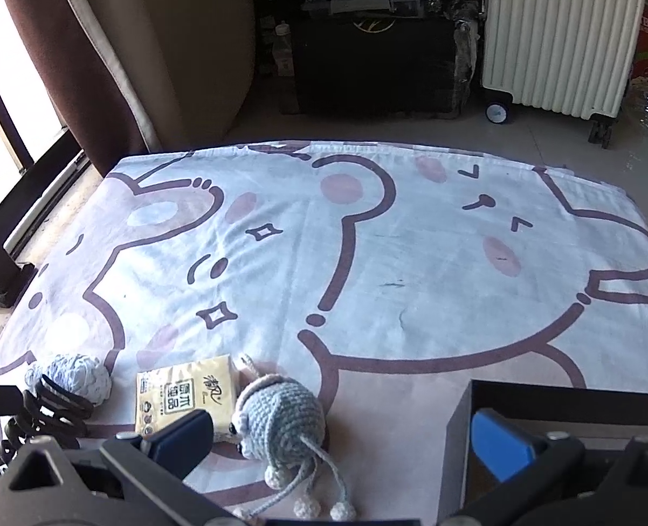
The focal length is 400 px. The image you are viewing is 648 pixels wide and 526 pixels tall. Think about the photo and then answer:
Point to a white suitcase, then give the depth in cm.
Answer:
(559, 21), 62.4 cm

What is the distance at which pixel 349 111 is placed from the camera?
2.877ft

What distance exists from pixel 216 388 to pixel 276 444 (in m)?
0.06

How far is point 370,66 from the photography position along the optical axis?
77.3 cm

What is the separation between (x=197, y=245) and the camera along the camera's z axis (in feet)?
1.26

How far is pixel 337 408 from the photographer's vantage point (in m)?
0.25

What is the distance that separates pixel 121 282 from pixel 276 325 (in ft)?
0.59

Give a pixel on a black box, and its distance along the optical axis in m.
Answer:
(591,414), 0.188 m

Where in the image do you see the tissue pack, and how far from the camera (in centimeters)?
[184,393], 24.4 centimeters

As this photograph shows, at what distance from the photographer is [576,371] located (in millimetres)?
248

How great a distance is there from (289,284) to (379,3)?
69.6cm

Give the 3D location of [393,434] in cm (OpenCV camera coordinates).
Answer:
(4.4, 10.8, 23.7)

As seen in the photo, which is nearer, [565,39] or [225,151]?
[225,151]

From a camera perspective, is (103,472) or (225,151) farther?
(225,151)

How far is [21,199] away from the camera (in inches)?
18.96

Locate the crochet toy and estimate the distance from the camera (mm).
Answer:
(281,417), 204 mm

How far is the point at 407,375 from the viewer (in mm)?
264

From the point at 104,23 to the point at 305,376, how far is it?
485 mm

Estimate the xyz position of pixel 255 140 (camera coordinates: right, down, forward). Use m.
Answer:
(-0.150, -0.268, 0.842)

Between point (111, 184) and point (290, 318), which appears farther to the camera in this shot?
point (111, 184)

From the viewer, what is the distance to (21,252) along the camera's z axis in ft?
1.79
